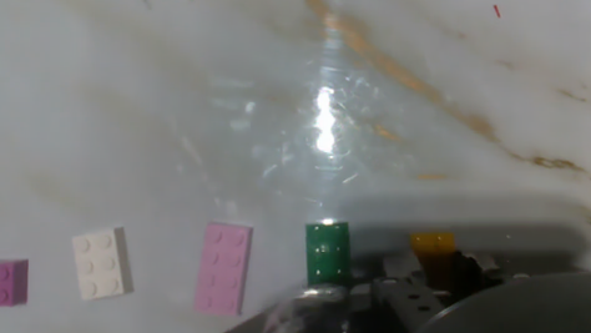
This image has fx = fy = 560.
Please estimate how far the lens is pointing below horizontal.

85°

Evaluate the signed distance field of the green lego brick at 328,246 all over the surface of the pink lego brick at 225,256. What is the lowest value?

20 mm

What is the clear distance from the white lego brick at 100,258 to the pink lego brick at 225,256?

25 mm

